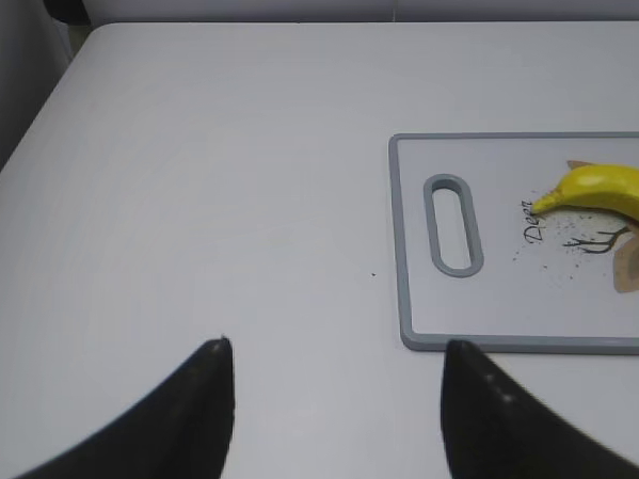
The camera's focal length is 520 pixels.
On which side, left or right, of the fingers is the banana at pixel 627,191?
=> right
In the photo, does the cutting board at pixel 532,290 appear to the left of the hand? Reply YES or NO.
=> NO
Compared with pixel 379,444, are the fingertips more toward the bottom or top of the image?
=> top
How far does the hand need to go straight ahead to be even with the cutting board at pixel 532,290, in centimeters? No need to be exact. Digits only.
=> 25
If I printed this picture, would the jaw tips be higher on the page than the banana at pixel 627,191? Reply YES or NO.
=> NO
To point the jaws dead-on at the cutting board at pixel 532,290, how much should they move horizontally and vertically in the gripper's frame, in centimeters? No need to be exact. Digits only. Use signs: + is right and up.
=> 15, -10
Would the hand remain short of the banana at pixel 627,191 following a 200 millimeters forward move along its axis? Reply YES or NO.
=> YES
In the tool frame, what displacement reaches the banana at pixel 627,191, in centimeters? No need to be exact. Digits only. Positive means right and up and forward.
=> 23, -4, 30
